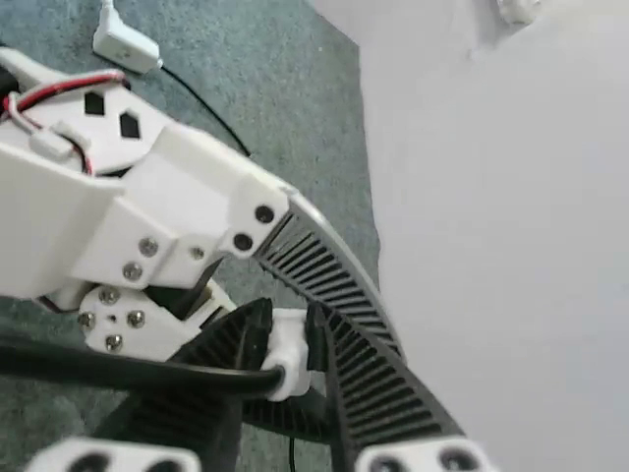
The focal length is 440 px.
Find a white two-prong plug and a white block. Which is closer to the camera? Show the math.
White two-prong plug: pixel (287, 351), depth ≈ 11.9 cm
White block: pixel (124, 41), depth ≈ 37.9 cm
Depths: 11.9 < 37.9
Closer to the camera: white two-prong plug
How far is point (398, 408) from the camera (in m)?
0.092
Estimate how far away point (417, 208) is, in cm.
61.1
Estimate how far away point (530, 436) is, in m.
0.458
